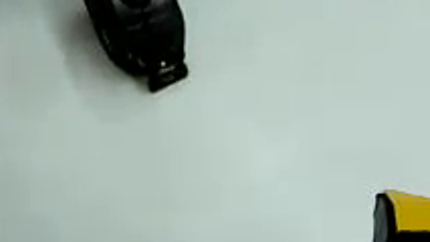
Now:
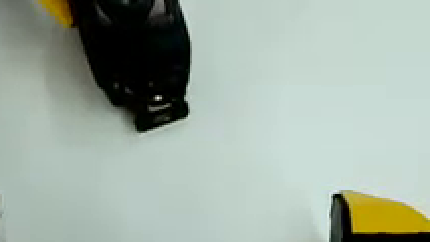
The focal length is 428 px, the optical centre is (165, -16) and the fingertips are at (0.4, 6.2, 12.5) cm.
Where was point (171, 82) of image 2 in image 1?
[172, 50]
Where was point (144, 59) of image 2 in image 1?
[150, 34]
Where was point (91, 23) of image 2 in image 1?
[108, 9]
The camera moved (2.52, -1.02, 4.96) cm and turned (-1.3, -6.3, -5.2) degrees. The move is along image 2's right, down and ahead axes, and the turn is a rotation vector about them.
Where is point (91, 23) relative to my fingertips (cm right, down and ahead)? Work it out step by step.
In image 1: (108, 9)
Lens distortion: small
With the camera's turn undone = (108, 9) rotated by (1.3, 6.3, 5.2) degrees = (154, -4)
Disparity in x = 154 - 91 = 63 px
Pixels from centre = 154 - 165 = -11 px
Depth = (focal length · move right - pixels from centre · move ahead) / disparity = (428 · 2.52 - (-11) · 4.96) / 63 = (1078.56 - (-54.56)) / 63 = 1133.12 / 63 = 18.0 cm
Right of the camera = (x - centre x) · depth / focal length = (91 - 165) · 18.0 / 428 = -3.1 cm
Down from the camera = (y - centre y) · depth / focal length = (23 - (-16)) · 18.0 / 428 = 1.6 cm
From the fingertips = (right, down, depth) - fingertips = (-3.1, 1.6, 18.0) - (0.4, 6.2, 12.5) = (-3.5, -4.6, 5.5) cm
Would the fingertips close on that exact spot? no
